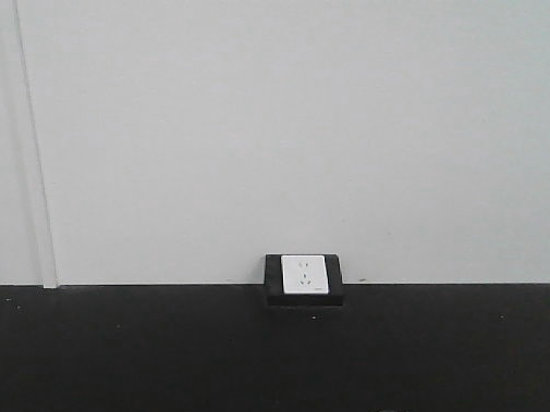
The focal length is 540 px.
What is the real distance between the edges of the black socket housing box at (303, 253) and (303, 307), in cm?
10.8
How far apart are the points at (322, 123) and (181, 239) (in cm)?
34.9
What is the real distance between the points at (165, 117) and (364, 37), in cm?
37.2
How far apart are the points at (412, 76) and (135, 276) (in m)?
0.645
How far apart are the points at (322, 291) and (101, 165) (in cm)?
47.5
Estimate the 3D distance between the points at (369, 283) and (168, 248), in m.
0.418
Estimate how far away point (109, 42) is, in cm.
91.3
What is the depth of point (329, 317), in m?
0.993
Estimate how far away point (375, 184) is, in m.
1.019
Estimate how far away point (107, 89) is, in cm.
94.2
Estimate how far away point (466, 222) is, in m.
1.061
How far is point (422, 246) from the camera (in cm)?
108.4
